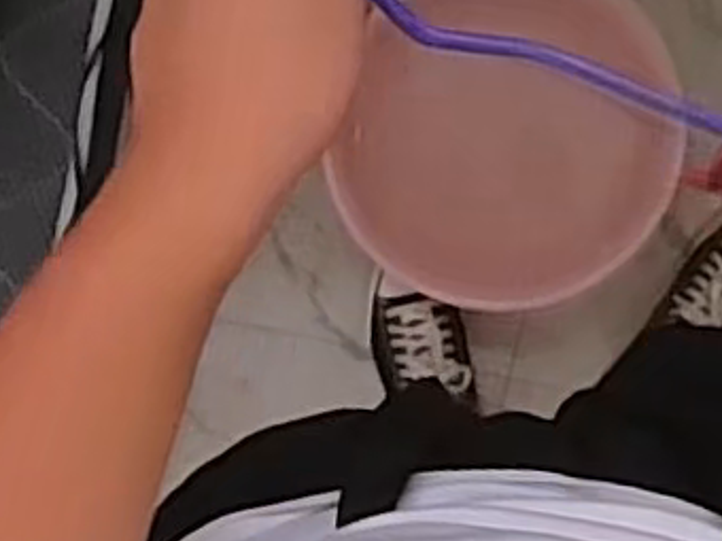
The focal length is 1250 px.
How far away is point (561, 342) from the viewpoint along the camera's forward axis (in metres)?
1.382

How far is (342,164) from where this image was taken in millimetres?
1344

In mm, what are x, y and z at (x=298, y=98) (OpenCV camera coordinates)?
(-20, -56, 404)

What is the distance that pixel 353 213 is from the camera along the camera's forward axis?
1.369 metres

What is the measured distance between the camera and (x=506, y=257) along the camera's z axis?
1.367 metres

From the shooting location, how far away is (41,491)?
0.367m

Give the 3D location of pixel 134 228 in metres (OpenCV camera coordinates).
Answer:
(-0.071, -0.013, 0.387)

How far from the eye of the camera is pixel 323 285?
141.2 centimetres

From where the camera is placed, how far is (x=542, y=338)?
138.4 cm

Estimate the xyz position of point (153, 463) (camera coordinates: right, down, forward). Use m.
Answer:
(-0.066, 0.062, 0.398)

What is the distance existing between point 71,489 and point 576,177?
102.5 cm

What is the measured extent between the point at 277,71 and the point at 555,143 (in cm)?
95.9

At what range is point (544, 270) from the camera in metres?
1.365

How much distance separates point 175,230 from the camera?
386mm
